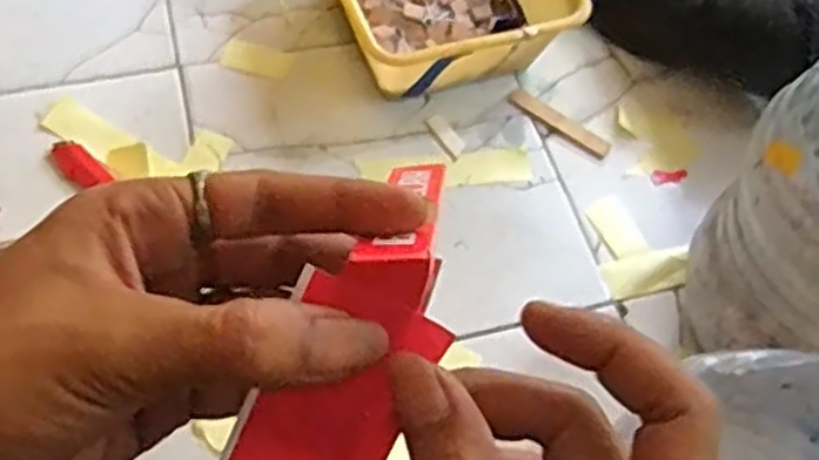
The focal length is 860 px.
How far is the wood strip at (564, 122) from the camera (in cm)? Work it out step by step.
Edge pixels: (510, 94), (608, 154)
Real span: about 13.7 cm
Span in pixels = sqrt((608 - 510)^2 + (154 - 94)^2) = 115 px
Depth = focal length * real span / span in pixels = 860 * 13.7 / 115 = 102.5 cm
